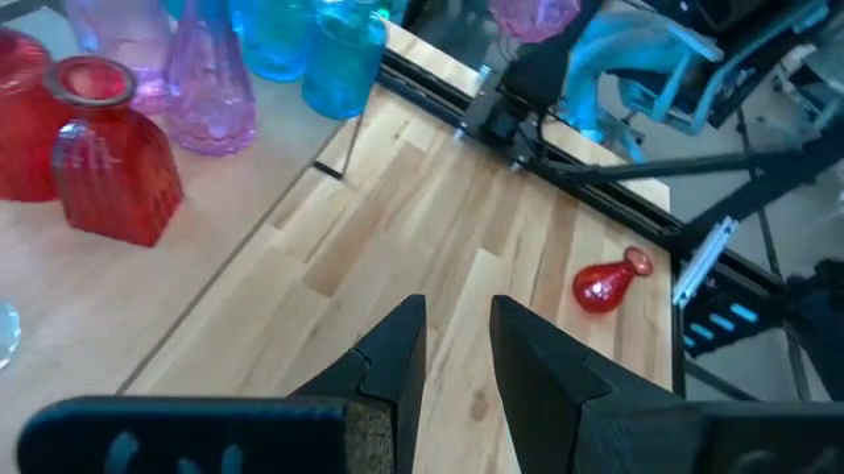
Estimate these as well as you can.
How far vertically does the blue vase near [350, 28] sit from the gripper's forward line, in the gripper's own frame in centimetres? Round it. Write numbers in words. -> Ten centimetres up.
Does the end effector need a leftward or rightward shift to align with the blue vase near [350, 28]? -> Left.
